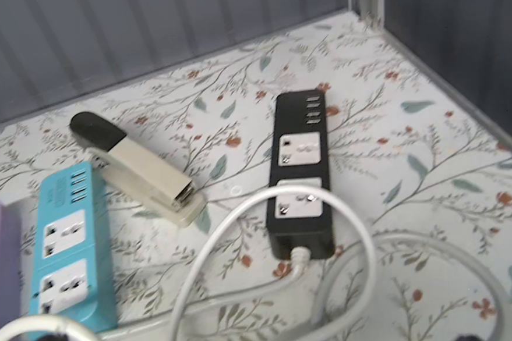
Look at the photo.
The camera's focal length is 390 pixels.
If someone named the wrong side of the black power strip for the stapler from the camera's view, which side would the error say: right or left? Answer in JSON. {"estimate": "right"}
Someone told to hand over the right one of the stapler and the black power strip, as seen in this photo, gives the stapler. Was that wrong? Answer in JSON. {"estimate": "yes"}
